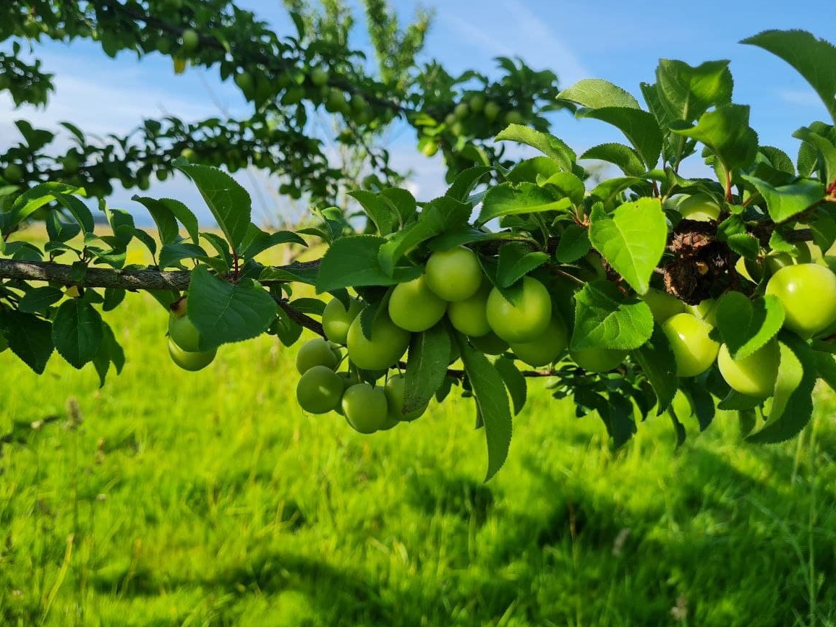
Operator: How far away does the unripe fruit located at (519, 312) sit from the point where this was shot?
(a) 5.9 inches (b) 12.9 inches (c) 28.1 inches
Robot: b
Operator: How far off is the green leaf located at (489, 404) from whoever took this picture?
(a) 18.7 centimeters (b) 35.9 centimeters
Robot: b
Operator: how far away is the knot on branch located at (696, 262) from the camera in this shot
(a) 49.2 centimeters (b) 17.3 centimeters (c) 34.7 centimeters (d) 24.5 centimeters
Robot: c
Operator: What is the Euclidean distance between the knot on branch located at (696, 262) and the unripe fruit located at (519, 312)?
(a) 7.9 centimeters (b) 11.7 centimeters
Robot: a
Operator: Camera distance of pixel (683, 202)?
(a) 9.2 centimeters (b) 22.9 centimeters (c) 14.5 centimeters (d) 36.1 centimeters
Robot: d
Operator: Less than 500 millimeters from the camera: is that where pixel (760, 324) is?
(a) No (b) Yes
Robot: b
